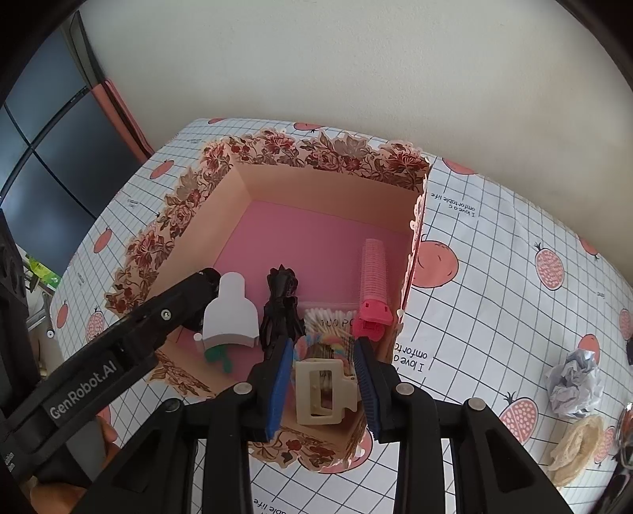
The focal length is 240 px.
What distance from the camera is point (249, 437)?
0.204ft

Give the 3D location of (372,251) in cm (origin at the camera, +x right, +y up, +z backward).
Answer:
(5.3, 2.8, -23.9)

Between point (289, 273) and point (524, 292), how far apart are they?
28.4 cm

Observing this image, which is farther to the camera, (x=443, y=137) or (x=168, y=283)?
(x=443, y=137)

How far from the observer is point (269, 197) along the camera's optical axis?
12.19 inches

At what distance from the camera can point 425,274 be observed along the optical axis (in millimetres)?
250

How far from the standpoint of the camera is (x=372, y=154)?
0.195m

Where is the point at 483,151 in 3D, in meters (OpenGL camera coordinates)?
(0.288, 0.225, -0.313)

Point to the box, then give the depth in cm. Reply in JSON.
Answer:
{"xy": [317, 186], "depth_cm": 26.1}

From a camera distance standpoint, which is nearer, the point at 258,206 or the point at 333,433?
the point at 333,433

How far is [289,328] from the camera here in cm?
21.5

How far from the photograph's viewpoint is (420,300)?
0.785 ft

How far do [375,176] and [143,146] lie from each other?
5.108ft

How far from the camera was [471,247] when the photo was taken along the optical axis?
0.256 meters

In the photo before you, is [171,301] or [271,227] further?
[271,227]

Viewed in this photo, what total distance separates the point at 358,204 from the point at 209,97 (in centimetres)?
65.0

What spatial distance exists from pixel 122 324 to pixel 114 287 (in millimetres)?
153

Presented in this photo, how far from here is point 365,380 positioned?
84 mm

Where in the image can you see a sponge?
(574, 447)
